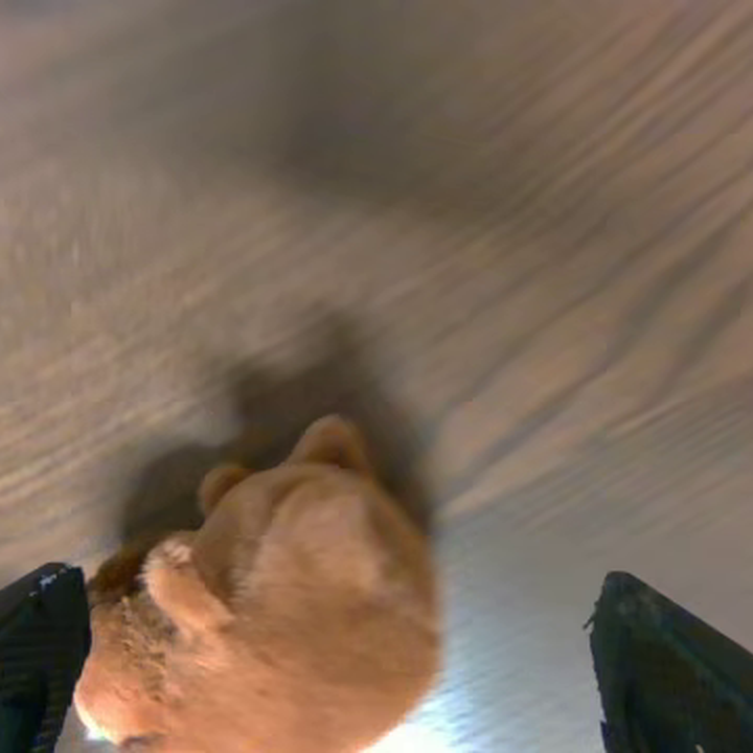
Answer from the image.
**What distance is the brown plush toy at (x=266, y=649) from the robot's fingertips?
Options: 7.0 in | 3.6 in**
3.6 in

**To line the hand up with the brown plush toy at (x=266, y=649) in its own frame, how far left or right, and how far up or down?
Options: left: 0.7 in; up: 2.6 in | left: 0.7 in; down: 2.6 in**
left: 0.7 in; down: 2.6 in

